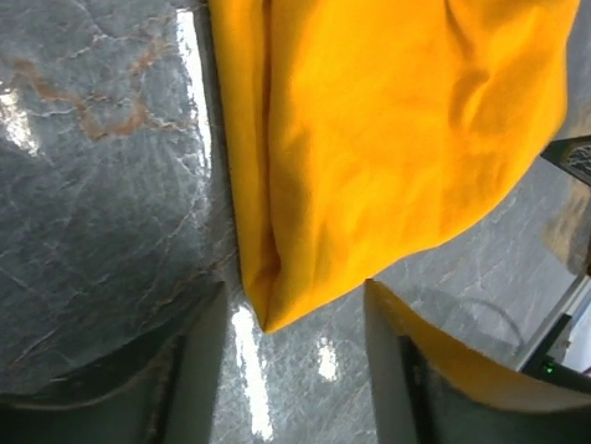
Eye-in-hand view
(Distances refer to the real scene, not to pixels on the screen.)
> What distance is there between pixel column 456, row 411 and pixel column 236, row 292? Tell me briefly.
Roughly 105 millimeters in a straight line.
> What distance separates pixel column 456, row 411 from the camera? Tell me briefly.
Approximately 62 millimeters.
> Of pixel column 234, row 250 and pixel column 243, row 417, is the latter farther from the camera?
Yes.
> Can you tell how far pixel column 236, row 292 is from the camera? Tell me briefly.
Maybe 159 millimeters.
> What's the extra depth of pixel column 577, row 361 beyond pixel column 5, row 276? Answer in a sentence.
Pixel column 577, row 361 is 630 millimeters farther back.
